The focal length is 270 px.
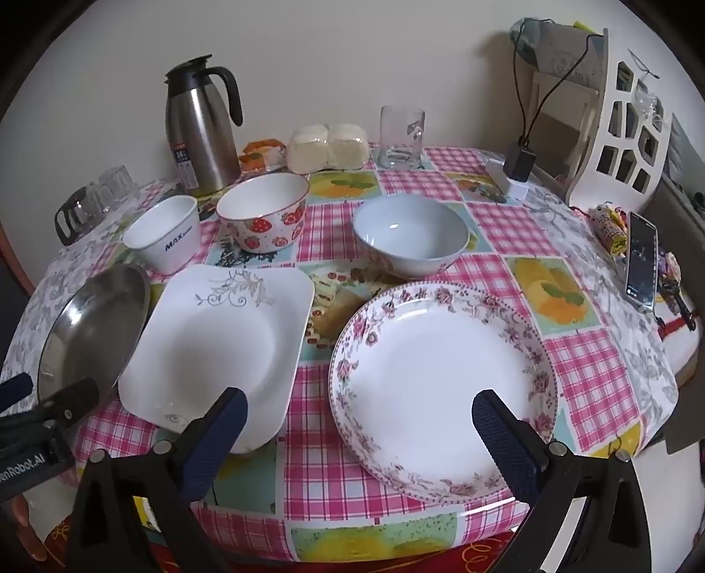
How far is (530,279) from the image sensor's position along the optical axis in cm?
27.7

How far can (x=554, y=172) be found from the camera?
621mm

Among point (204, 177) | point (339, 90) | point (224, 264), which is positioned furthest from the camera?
point (339, 90)

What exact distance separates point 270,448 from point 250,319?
119mm

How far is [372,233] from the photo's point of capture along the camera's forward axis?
27.5 cm

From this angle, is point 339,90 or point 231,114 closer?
point 231,114

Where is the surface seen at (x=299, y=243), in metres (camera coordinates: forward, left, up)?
(0.314, 0.069, 0.081)

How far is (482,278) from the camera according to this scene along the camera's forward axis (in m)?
0.28

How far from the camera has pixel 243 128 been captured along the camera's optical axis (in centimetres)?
49.3

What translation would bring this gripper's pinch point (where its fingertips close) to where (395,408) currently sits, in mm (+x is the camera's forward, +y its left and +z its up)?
(60, -27, -36)

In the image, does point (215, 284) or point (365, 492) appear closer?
point (365, 492)

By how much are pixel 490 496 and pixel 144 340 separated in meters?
0.32

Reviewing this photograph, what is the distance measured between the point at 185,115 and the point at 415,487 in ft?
1.89

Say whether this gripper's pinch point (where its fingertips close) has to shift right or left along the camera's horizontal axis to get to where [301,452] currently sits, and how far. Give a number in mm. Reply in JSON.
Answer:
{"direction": "left", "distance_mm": 41}

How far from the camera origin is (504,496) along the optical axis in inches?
5.60

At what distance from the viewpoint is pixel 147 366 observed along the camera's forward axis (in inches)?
7.43

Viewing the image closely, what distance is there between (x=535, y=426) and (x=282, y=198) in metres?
0.38

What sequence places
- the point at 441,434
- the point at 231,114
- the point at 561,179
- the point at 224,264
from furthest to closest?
the point at 561,179
the point at 231,114
the point at 224,264
the point at 441,434

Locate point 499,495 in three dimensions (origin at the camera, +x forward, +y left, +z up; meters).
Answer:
(0.143, -0.103, -0.134)

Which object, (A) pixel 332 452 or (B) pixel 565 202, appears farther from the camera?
(B) pixel 565 202

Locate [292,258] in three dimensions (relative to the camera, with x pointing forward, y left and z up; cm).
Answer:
(29.7, 7.4, 5.9)

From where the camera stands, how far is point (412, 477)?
15.0 cm

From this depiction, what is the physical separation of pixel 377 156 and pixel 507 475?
0.56 metres

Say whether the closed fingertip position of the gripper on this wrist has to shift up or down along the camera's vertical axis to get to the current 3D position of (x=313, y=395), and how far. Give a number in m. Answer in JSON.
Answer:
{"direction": "down", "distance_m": 0.029}

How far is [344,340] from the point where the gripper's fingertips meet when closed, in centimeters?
7.1

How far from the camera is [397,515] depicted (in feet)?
0.46

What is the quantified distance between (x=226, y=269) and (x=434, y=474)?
0.853 ft
